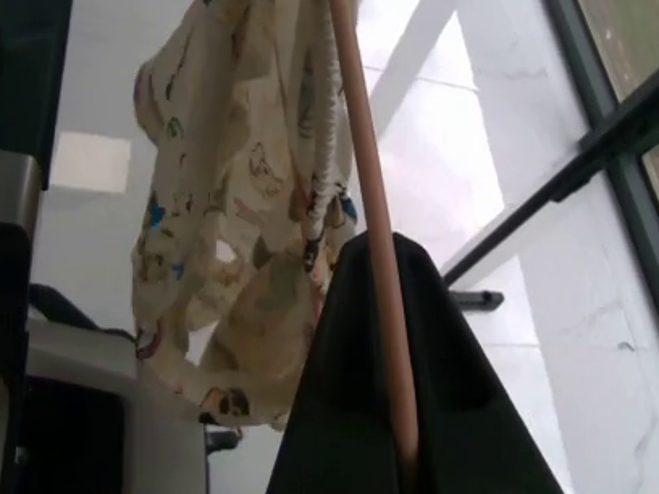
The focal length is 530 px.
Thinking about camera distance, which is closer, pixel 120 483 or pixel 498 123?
pixel 120 483

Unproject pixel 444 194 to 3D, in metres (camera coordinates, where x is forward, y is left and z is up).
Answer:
(1.335, -0.296, 0.135)

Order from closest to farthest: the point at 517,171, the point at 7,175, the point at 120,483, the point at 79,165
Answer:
1. the point at 7,175
2. the point at 120,483
3. the point at 79,165
4. the point at 517,171

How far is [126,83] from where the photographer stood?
4.015 feet

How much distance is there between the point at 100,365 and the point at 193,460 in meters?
0.18

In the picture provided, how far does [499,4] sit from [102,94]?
4.350ft

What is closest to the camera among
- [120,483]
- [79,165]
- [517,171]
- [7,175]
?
[7,175]

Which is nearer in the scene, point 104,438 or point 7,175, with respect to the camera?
point 7,175

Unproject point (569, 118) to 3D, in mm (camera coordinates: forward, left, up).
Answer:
(1593, -737, 395)

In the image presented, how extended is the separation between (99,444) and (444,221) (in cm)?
91.1

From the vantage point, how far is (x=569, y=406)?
1152mm

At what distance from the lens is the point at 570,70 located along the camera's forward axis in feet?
5.57

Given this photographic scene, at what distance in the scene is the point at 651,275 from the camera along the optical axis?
4.461ft

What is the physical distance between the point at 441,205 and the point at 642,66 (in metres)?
0.81

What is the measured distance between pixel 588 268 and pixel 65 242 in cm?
123.4

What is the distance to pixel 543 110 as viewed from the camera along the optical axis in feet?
5.18

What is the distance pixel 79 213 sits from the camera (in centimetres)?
104.4

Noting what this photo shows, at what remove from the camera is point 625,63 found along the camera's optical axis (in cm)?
159.3

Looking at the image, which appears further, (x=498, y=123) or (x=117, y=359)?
(x=498, y=123)

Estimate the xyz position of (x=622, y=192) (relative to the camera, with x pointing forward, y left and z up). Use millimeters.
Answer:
(1471, -837, 155)

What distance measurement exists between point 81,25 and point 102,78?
0.17 m

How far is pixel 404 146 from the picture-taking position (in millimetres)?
1375

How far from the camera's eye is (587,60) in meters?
1.66
